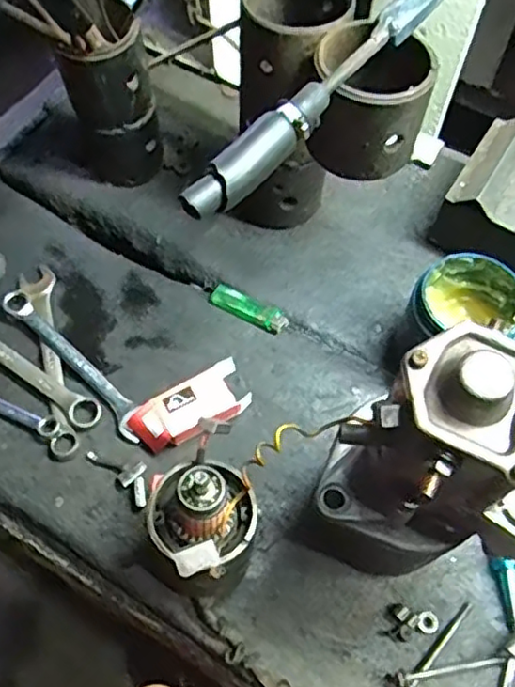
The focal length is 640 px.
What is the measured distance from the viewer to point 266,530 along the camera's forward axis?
0.539m

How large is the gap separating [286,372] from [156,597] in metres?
0.227

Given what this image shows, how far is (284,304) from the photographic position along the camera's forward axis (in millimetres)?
643

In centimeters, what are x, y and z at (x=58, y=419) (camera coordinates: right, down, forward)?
(-17.9, 6.9, 57.9)

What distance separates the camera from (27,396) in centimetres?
59.7

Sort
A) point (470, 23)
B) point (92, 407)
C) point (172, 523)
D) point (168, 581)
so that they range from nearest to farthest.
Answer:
point (172, 523) < point (168, 581) < point (92, 407) < point (470, 23)

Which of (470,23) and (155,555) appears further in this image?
(470,23)

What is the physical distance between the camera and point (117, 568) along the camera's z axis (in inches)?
20.49

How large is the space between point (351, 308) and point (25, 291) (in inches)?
12.72

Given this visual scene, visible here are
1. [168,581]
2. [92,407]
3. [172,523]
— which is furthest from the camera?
[92,407]

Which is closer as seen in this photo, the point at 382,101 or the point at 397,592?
the point at 382,101

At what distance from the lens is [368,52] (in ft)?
1.486

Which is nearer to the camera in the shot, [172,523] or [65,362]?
[172,523]

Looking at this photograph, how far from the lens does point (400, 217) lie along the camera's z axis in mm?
694

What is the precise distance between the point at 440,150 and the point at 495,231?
6.46 inches

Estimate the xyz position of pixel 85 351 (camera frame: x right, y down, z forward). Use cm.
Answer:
(-16.7, 0.8, 62.5)

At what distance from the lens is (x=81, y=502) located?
0.552 meters

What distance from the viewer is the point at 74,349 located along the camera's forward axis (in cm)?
61.5

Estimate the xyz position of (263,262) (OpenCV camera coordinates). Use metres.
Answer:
(0.006, -0.083, 0.661)

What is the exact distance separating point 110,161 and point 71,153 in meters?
0.053

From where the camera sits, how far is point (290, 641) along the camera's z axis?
0.499 meters

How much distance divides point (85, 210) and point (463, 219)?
15.65 inches

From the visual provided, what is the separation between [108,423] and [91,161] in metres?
0.286
